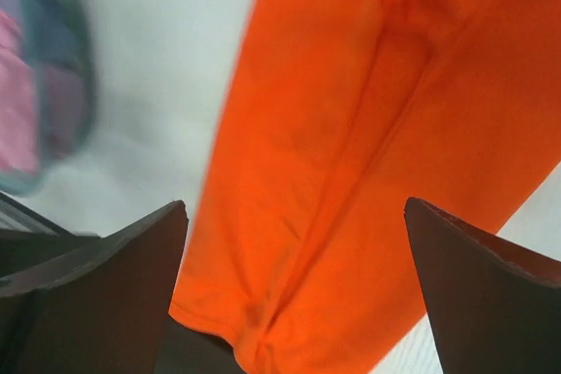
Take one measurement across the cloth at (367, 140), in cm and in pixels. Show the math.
Real span ≈ 25.3 cm
Endpoints: (227, 103), (536, 186)
Span in the image = √((536 - 227)² + (186 - 103)²) = 320 px
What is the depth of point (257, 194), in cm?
35.7
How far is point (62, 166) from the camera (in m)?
0.495
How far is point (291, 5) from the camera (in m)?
0.299
